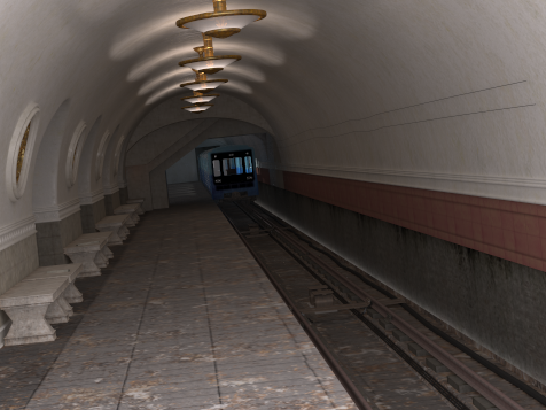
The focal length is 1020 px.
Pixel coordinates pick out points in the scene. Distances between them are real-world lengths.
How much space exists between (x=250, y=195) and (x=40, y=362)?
3736cm

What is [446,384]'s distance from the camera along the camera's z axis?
11644mm

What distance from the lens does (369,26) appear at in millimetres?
13273

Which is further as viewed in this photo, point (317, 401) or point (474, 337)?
point (474, 337)

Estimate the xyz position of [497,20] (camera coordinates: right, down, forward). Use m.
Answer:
(2.04, -1.69, 9.42)

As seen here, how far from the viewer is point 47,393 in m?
8.24

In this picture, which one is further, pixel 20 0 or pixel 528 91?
pixel 528 91

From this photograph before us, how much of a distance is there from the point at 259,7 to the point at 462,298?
203 inches

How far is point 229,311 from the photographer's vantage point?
1159cm

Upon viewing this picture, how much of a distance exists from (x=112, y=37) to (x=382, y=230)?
23.5 ft

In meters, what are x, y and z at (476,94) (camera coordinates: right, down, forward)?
(2.23, -1.21, 11.35)

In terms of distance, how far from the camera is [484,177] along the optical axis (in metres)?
12.0

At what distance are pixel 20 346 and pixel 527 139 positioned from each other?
5.59 meters

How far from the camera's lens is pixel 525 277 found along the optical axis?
37.1 feet

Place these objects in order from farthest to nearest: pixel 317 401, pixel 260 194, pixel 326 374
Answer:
pixel 260 194 > pixel 326 374 > pixel 317 401

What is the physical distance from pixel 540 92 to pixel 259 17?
10.7ft

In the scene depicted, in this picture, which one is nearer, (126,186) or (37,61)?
(37,61)

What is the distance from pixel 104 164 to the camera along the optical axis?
28367mm

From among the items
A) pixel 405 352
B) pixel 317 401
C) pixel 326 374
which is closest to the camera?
pixel 317 401

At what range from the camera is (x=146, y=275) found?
16103 mm

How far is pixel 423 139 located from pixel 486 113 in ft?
10.6

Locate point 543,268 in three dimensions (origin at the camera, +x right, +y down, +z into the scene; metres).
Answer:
(2.68, 0.62, 10.42)

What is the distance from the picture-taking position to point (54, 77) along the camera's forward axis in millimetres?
12680
